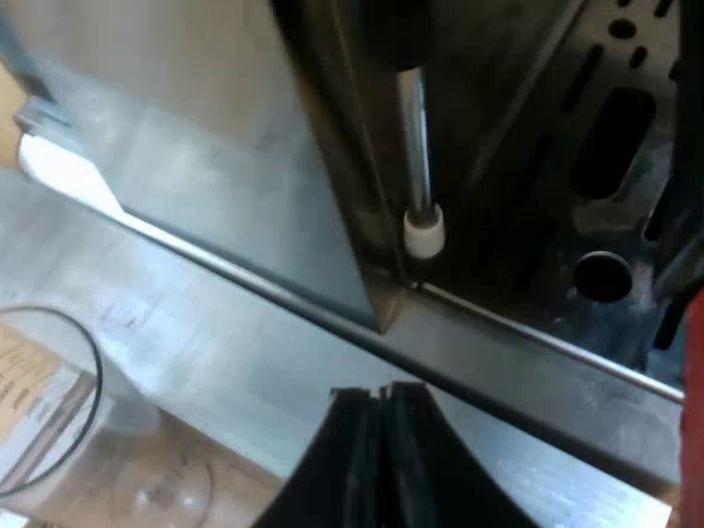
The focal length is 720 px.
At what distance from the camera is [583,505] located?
0.694ft

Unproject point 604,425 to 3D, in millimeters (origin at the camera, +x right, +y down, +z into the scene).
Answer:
(77, 49, 221)

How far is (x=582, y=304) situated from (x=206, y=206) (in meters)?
0.127

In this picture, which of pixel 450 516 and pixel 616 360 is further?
pixel 616 360

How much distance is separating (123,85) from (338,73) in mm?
75

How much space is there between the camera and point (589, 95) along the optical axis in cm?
28.0

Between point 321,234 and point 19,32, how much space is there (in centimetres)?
10.4

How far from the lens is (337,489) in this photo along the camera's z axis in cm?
8.5

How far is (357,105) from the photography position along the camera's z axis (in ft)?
0.548

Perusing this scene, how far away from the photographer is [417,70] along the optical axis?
0.159 m

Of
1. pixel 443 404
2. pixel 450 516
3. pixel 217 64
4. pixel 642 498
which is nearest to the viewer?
pixel 450 516

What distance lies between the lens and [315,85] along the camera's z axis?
0.519 feet

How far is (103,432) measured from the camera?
0.183 m

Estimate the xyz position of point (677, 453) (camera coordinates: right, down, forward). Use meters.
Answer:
(0.096, 0.056, 0.214)

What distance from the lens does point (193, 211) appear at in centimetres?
25.1

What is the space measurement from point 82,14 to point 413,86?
85mm

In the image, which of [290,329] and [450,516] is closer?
[450,516]

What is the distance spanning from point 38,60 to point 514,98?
165mm

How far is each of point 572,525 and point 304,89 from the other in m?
0.145

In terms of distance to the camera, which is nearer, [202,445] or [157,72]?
[157,72]

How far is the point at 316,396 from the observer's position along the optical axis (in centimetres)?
23.8

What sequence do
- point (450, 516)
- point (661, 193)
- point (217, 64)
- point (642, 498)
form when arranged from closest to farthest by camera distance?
1. point (450, 516)
2. point (217, 64)
3. point (642, 498)
4. point (661, 193)

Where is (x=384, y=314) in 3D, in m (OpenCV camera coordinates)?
(0.011, 0.017, 0.243)
